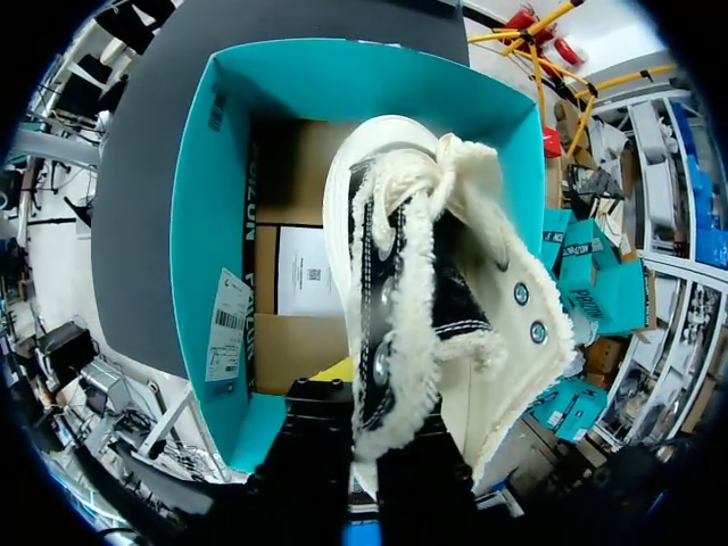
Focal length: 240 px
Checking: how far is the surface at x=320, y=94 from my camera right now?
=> Roughly 19.1cm.
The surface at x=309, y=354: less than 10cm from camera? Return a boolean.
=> False
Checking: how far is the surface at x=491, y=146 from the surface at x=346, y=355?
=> Best guess: 32.4cm.
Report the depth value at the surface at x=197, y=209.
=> 14.8cm, roughly.
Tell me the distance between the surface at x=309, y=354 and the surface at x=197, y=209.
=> About 23.8cm.
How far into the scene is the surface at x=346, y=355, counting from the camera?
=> 32.0cm or so.
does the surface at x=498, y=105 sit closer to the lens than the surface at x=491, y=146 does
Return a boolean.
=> True
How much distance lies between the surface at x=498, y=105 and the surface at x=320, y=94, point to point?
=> About 17.6cm apart.
